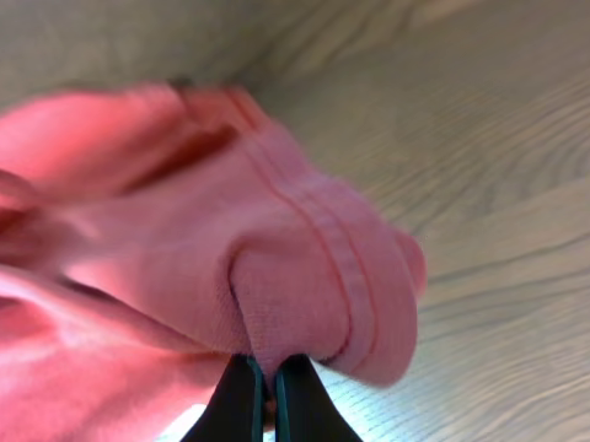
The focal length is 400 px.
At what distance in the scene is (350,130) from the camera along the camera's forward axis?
0.360m

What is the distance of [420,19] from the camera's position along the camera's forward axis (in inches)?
14.19

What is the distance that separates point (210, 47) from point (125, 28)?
80mm

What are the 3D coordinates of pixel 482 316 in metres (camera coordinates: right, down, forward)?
(0.167, 0.086, 0.370)

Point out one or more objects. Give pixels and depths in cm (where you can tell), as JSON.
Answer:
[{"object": "table", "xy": [542, 221], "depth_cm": 36.9}, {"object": "T-shirt", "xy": [283, 265]}]

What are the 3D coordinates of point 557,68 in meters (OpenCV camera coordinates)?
(0.231, -0.135, 0.366)

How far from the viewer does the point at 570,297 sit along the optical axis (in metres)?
0.372

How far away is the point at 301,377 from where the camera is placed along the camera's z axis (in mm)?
73

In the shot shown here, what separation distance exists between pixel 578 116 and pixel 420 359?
0.845 ft

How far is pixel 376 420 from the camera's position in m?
0.368

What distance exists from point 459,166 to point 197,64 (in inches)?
9.91

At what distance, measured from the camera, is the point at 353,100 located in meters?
0.360

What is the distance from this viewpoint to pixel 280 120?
14.05 inches

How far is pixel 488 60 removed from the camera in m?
0.364

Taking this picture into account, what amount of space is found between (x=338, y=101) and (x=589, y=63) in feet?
0.731
